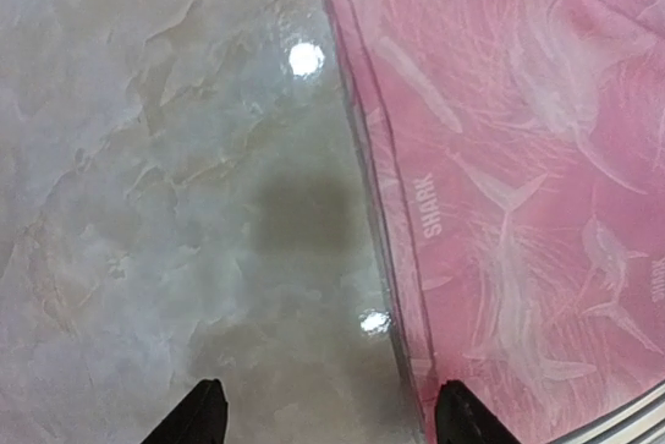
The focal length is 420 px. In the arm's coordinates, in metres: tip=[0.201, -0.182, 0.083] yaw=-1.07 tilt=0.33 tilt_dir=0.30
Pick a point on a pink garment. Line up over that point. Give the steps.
Pink garment: pixel (532, 54)
Spot straight below the gripper: (317, 293)
Gap right in the image ≈ 0.095 m
Gap up in the image ≈ 0.105 m
Image right, in the arm's axes = (cos(yaw), sin(yaw)) = (cos(-1.07), sin(-1.07)) = (0.480, -0.877)
Image up, in the arm's axes = (-sin(yaw), cos(yaw)) = (0.877, 0.480)
Move = gap right · image right + gap up · image up = 0.095 · (0.480, -0.877) + 0.105 · (0.877, 0.480) = (0.138, -0.033) m
Goal = tip + move = (0.201, -0.182) + (0.138, -0.033) = (0.339, -0.215) m
Length of the move = √(0.138² + (-0.033)²) = 0.142 m
Already lined up (within 0.02 m)? 0.142 ≥ 0.02, so no
